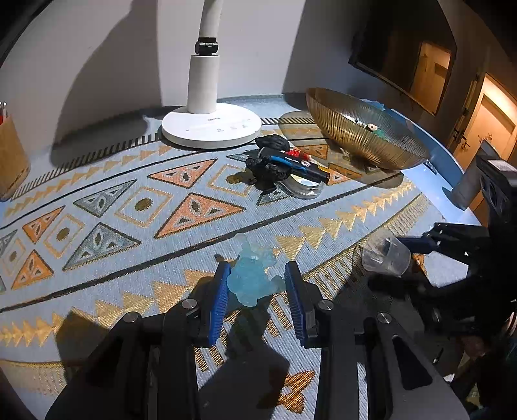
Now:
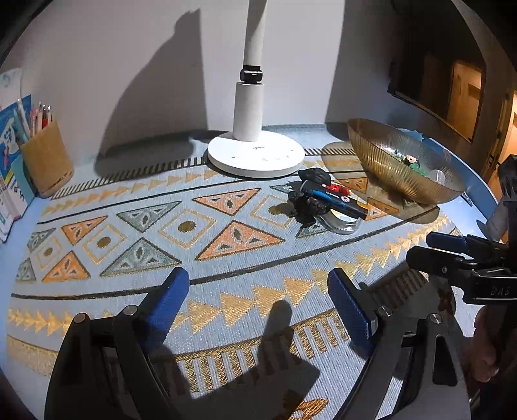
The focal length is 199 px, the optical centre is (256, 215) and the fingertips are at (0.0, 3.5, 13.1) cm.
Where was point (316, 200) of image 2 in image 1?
[275, 165]
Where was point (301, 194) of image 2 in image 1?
[260, 160]
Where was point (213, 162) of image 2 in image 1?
[167, 136]
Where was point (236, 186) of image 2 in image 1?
[192, 158]
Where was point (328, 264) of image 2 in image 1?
[293, 229]
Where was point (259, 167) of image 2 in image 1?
[215, 138]
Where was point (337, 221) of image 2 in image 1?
[298, 186]
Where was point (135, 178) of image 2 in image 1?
[90, 163]
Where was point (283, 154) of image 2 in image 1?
[239, 124]
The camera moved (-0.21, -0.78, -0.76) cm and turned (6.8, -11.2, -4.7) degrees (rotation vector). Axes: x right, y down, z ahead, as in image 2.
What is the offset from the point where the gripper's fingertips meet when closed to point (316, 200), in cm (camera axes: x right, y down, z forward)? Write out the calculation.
In image 1: (275, 165)
Lens distortion: small
With the camera's turn undone = (275, 165) rotated by (-6.8, 11.2, 4.7) degrees = (318, 191)
Shift in y = 191 - 200 = -9 px, too small to triangulate
Depth ~ 20.8 cm
Right of the camera ~ 6.6 cm
Down from the camera ~ -1.7 cm
Offset = (right, down, depth) - fingertips = (6.6, -1.7, 20.8) - (0.0, 3.5, 13.1) = (6.6, -5.2, 7.7) cm
Would closing now pinch that exact spot? no
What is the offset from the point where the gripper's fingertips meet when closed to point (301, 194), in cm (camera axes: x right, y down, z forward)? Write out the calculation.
In image 1: (260, 160)
Lens distortion: small
With the camera's turn undone = (260, 160) rotated by (-6.8, 11.2, 4.7) degrees = (303, 186)
Shift in y = 186 - 194 = -8 px, too small to triangulate
Depth ~ 20.9 cm
Right of the camera ~ 4.9 cm
Down from the camera ~ -2.3 cm
Offset = (right, down, depth) - fingertips = (4.9, -2.3, 20.9) - (0.0, 3.5, 13.1) = (4.9, -5.8, 7.8) cm
Would closing now pinch that exact spot? no
